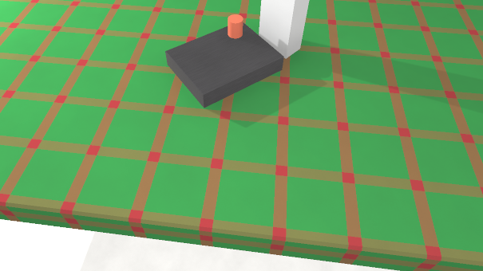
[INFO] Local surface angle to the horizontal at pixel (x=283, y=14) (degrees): 90
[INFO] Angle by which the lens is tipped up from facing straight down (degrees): 37
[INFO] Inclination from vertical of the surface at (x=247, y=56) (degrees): 90
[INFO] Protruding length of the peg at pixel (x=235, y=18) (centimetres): 2
